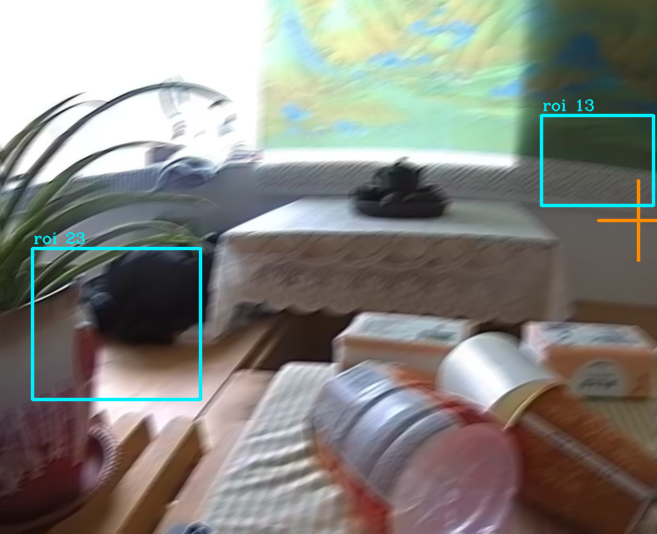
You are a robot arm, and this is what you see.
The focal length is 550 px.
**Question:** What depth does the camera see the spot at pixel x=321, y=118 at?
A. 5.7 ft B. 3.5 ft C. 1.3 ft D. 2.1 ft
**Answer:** A.

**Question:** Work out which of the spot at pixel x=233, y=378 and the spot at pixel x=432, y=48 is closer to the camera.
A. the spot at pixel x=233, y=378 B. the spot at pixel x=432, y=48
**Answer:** A.

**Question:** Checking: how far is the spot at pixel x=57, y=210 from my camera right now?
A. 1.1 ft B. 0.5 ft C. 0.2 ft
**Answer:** A.

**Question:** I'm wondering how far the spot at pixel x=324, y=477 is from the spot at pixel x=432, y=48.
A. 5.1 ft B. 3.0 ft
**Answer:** A.

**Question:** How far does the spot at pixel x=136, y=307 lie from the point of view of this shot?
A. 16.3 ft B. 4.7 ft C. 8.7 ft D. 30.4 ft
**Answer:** B.

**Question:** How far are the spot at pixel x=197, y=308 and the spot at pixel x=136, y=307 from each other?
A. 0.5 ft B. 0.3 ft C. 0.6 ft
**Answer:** C.

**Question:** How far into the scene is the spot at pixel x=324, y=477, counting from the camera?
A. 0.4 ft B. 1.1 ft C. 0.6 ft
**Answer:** B.

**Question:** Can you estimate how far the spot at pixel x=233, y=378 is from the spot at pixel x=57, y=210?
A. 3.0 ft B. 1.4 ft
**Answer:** A.

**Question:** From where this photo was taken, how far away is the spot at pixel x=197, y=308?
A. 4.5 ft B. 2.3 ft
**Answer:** A.

